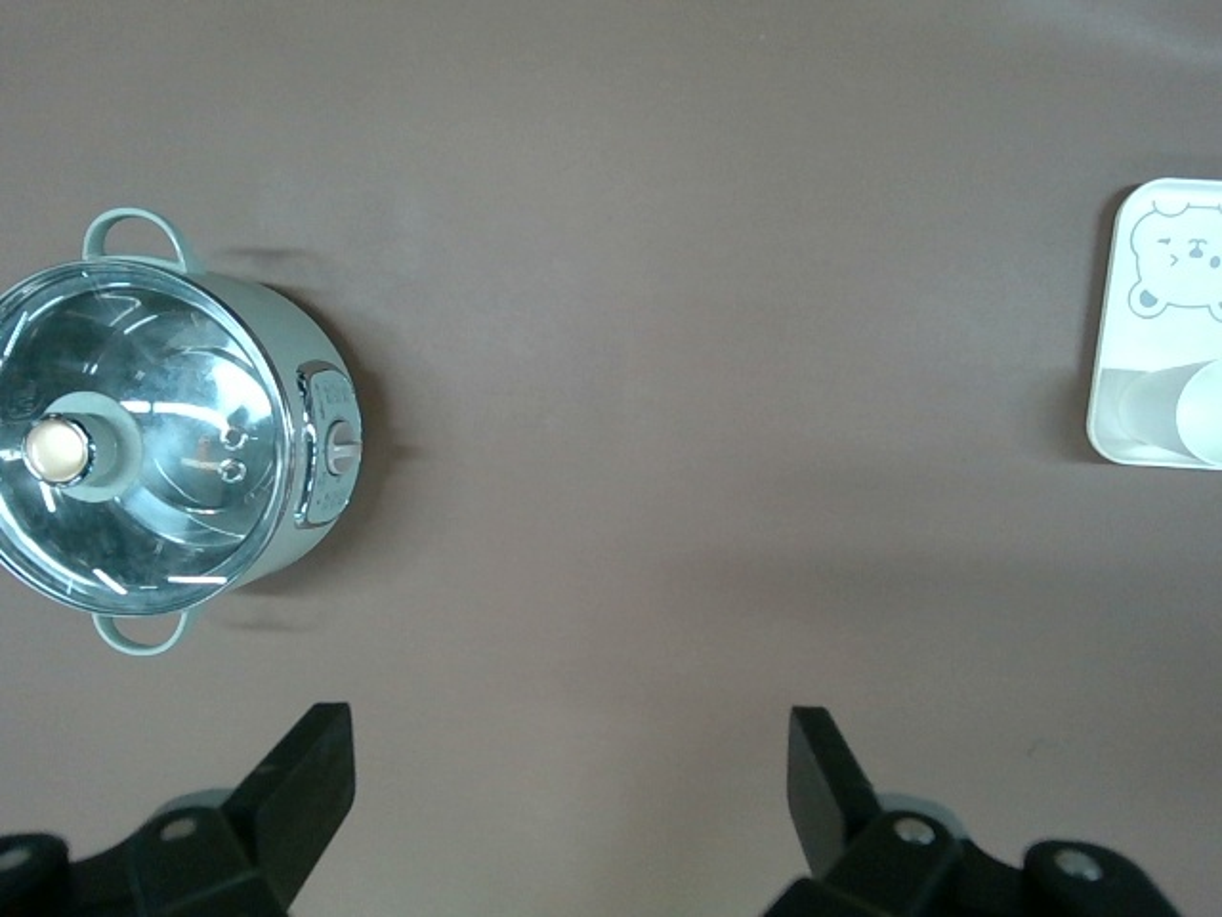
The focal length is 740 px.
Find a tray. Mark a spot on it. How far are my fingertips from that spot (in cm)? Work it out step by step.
Where the fingertips would meet: pixel (570, 746), depth ≈ 16.4 cm
Tray: pixel (1156, 325), depth ≈ 58.2 cm
Forward = object depth - fingertip depth = 58.2 - 16.4 = 41.8 cm
Right of the fingertips ≈ 43.8 cm
Down from the fingertips ≈ -17.4 cm
Distance = √(forward² + right² + down²) = √(41.8² + 43.8² + (-17.4)²) = 63.0 cm
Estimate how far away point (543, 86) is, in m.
0.58
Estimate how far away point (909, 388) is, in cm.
60.0
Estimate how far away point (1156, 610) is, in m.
0.61
